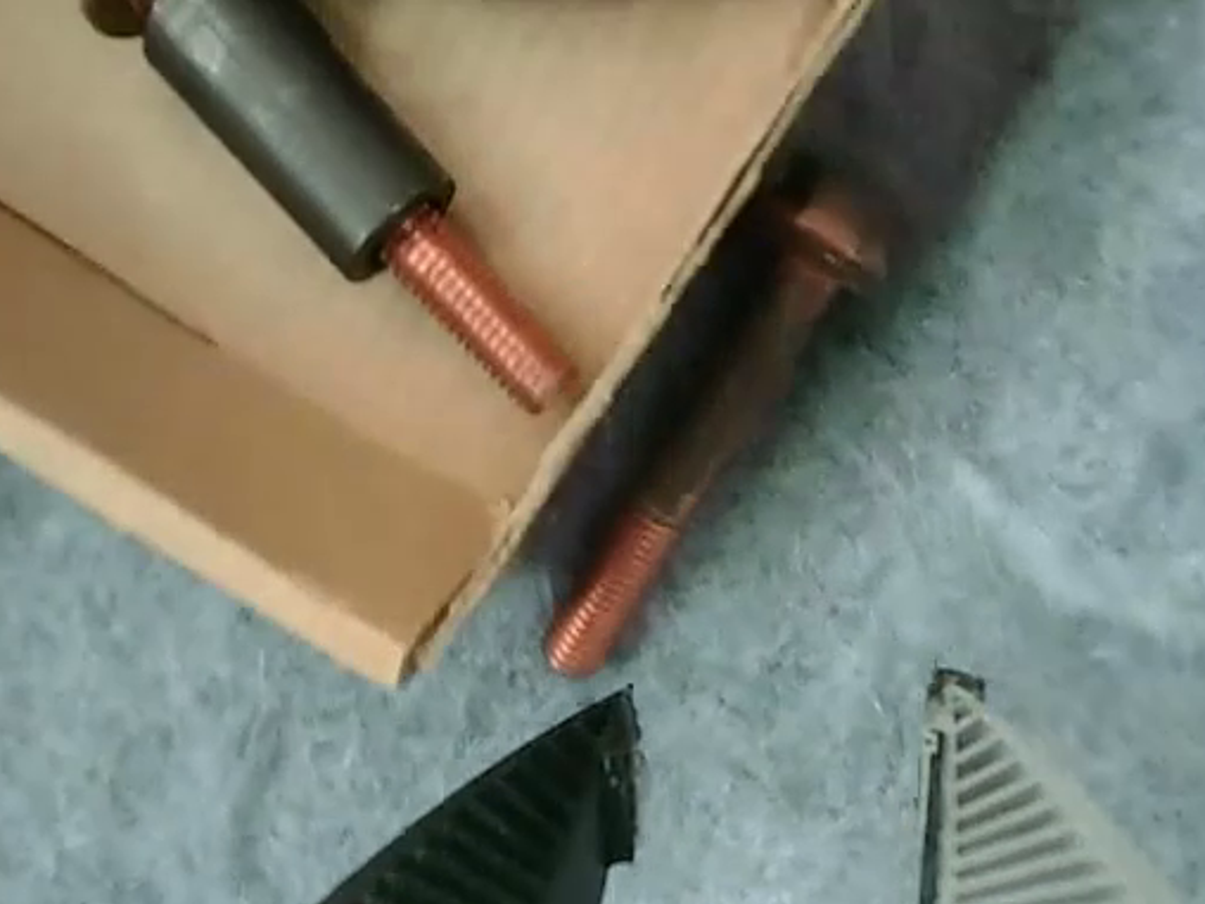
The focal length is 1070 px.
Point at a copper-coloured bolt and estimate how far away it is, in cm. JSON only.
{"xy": [831, 243], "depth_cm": 12.4}
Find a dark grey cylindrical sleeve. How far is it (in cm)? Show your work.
Location: (252, 65)
Edges: (239, 161), (348, 62)
Span in the image = sqrt((348 - 239)**2 + (161 - 62)**2) = 147 px
True span ~ 1.7 cm
Depth = focal length * true span / span in the image = 1070 * 1.7 / 147 = 12.4 cm
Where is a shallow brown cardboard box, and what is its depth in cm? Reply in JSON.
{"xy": [126, 321], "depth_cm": 14.6}
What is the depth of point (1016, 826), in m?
0.102
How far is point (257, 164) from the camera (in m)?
0.127
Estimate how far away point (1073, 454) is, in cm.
13.8
